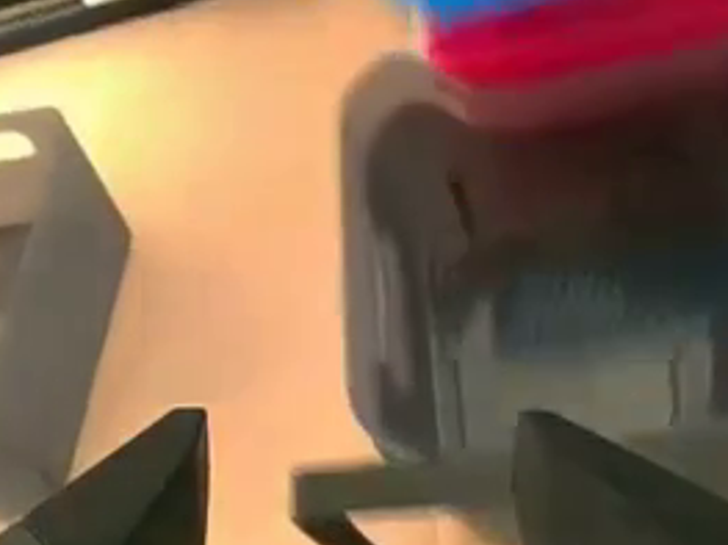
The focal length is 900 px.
So how far is the point at [214, 291] from the red basket at pixel [690, 9]?
25.0 cm.
Say which is nearer to the lens: the point at [214, 291] or the red basket at pixel [690, 9].
The red basket at pixel [690, 9].
How far into the scene is the point at [258, 385], counting from the camera?
40.8 cm.
how far is it the point at [424, 247] to the point at [175, 56]
29.8 cm.
Give an estimate of the distance between the point at [26, 485] and the point at [258, 385].
11.2 cm.
Report the point-to-point distance between the point at [510, 225] and the point at [577, 53].
6.8 cm.
